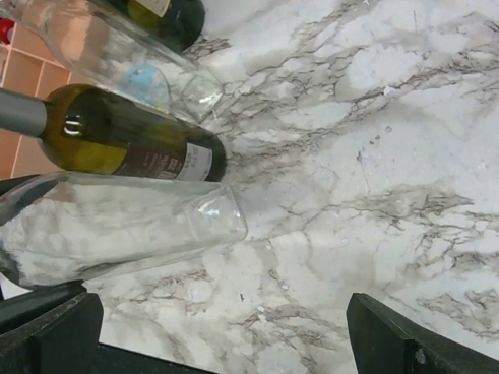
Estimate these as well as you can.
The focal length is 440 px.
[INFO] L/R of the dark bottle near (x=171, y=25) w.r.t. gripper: left
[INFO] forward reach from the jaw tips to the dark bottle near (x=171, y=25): 16.2 in
